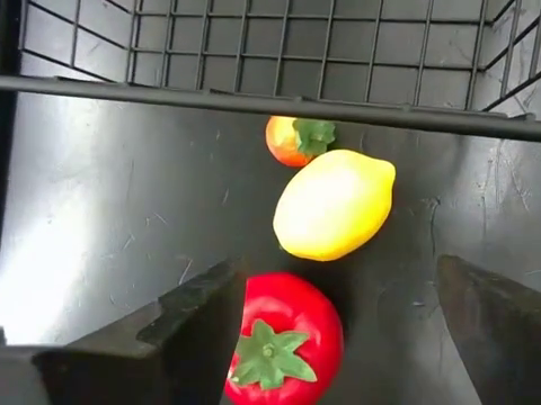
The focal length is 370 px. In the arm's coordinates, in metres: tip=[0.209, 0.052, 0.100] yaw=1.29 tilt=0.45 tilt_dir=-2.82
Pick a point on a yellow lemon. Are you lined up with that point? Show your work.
Yellow lemon: pixel (335, 205)
Going straight down, the gripper lands at: (376, 241)
Gap right in the image ≈ -0.015 m
Gap up in the image ≈ 0.021 m
Image right, in the arm's axes = (cos(yaw), sin(yaw)) = (cos(1.29), sin(1.29)) = (0.277, 0.961)
Image up, in the arm's axes = (-sin(yaw), cos(yaw)) = (-0.961, 0.277)
Move = gap right · image right + gap up · image up = -0.015 · (0.277, 0.961) + 0.021 · (-0.961, 0.277) = (-0.024, -0.009) m
Goal = tip + move = (0.209, 0.052) + (-0.024, -0.009) = (0.185, 0.043) m
Length of the move = √((-0.024)² + (-0.009)²) = 0.026 m
Lined up (within 0.02 m)? 0.026 ≥ 0.02, so no
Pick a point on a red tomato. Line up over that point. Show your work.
Red tomato: pixel (285, 342)
Going straight down, the gripper lands at: (376, 241)
Gap right in the image ≈ -0.036 m
Gap up in the image ≈ -0.043 m
Image right, in the arm's axes = (cos(yaw), sin(yaw)) = (cos(1.29), sin(1.29)) = (0.277, 0.961)
Image up, in the arm's axes = (-sin(yaw), cos(yaw)) = (-0.961, 0.277)
Move = gap right · image right + gap up · image up = -0.036 · (0.277, 0.961) + (-0.043) · (-0.961, 0.277) = (0.031, -0.047) m
Goal = tip + move = (0.209, 0.052) + (0.031, -0.047) = (0.240, 0.005) m
Length of the move = √(0.031² + (-0.047)²) = 0.056 m
Lined up before moving (within 0.02 m)? 0.056 ≥ 0.02, so no
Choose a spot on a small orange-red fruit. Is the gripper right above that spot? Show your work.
Small orange-red fruit: pixel (298, 138)
Going straight down, the gripper lands at: (376, 241)
Gap right in the image ≈ -0.037 m
Gap up in the image ≈ 0.055 m
Image right, in the arm's axes = (cos(yaw), sin(yaw)) = (cos(1.29), sin(1.29)) = (0.277, 0.961)
Image up, in the arm's axes = (-sin(yaw), cos(yaw)) = (-0.961, 0.277)
Move = gap right · image right + gap up · image up = -0.037 · (0.277, 0.961) + 0.055 · (-0.961, 0.277) = (-0.063, -0.020) m
Goal = tip + move = (0.209, 0.052) + (-0.063, -0.020) = (0.146, 0.032) m
Length of the move = √((-0.063)² + (-0.020)²) = 0.066 m
Lined up (within 0.02 m)? 0.066 ≥ 0.02, so no
